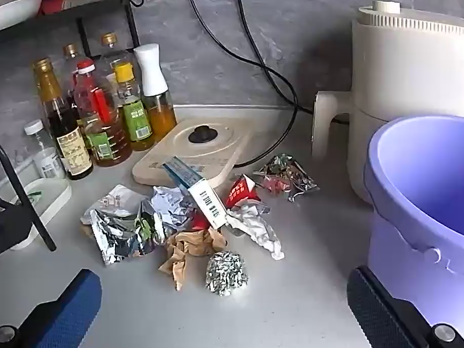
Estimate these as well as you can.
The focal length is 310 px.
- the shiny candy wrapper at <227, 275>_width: 4 centimeters
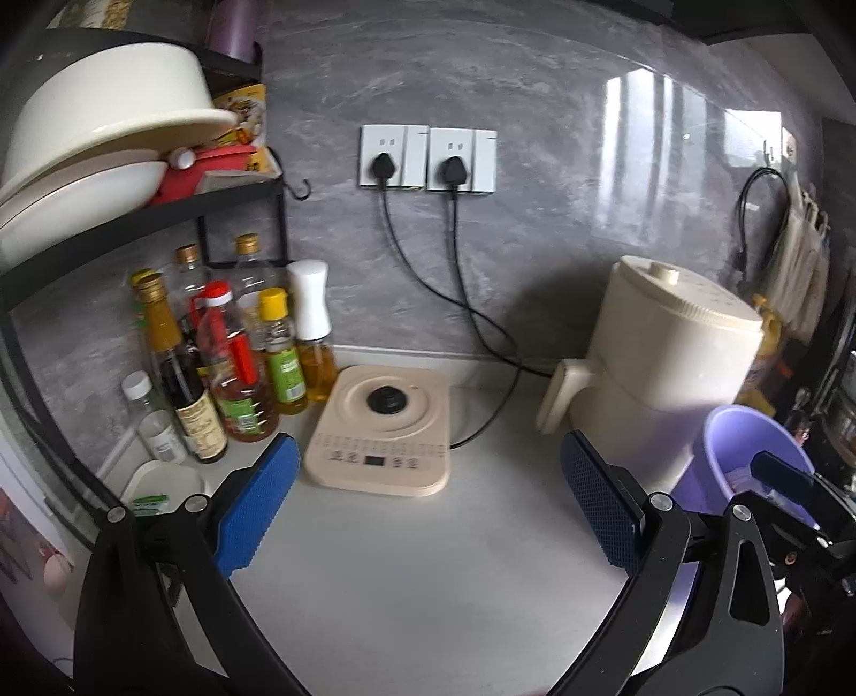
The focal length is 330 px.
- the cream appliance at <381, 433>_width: 17 centimeters
